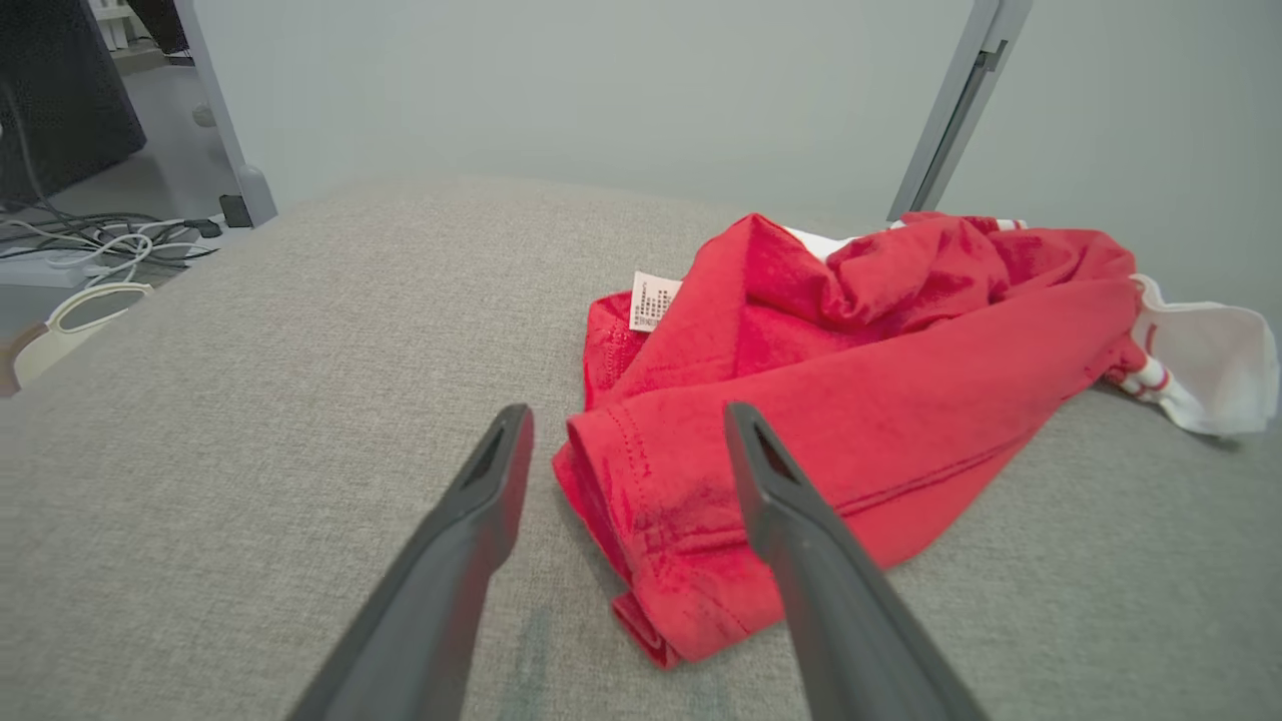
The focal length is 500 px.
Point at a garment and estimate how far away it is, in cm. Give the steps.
Position in the image: (909, 346)
Edge pixels: (768, 220), (927, 544)
Span in pixels = √((927 - 768)² + (544 - 220)²) = 361 px
Actual span ≈ 14.1 cm
Distance from the camera = focal length · actual span / span in pixels = 500 · 14.1 / 361 = 19.5 cm
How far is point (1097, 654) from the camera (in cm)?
14.8
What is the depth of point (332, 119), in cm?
65.1
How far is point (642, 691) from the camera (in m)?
0.134
